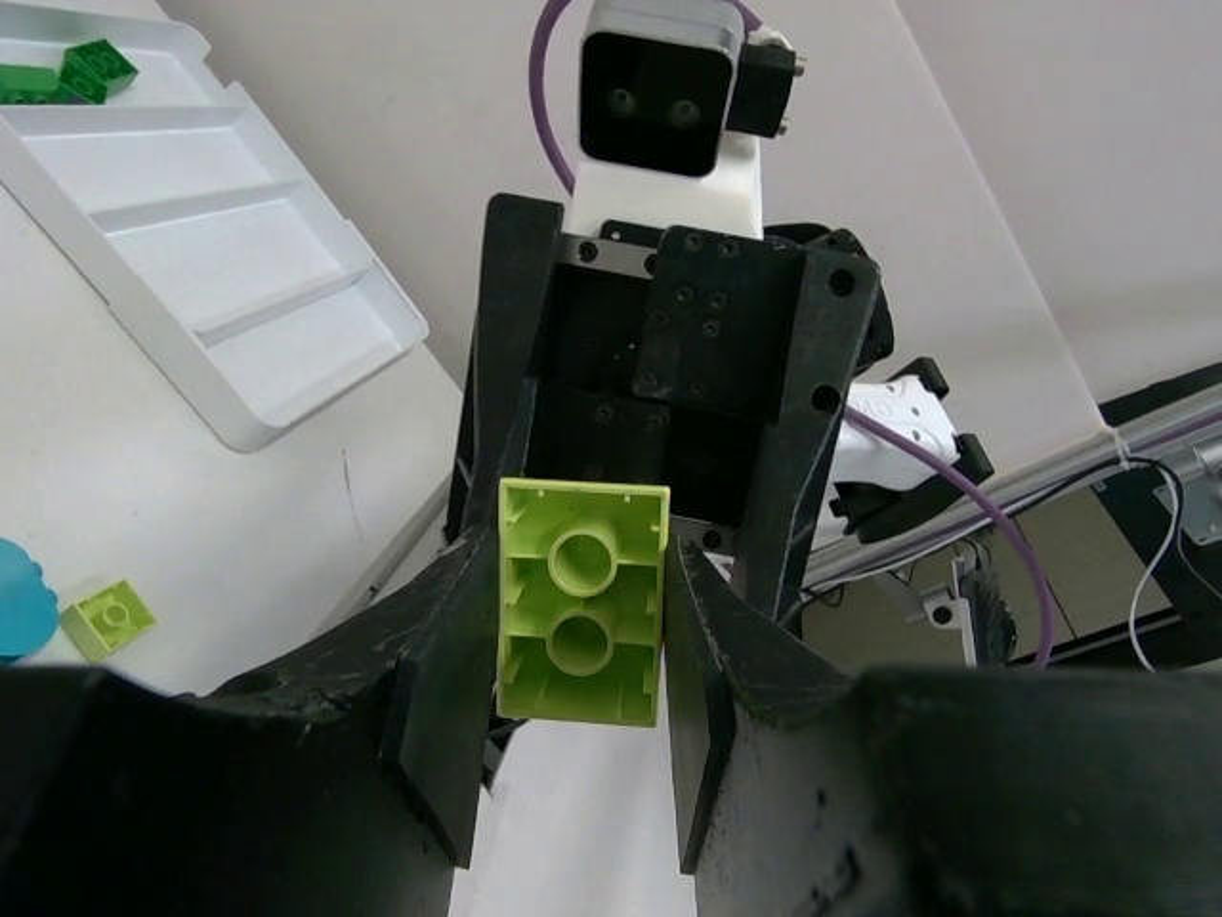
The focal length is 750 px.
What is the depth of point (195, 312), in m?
0.574
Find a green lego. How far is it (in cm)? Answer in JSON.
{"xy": [583, 545], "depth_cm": 14.1}
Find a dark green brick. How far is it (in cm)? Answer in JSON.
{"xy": [35, 77], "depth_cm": 51.4}
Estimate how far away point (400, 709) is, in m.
0.076
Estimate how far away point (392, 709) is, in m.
0.074
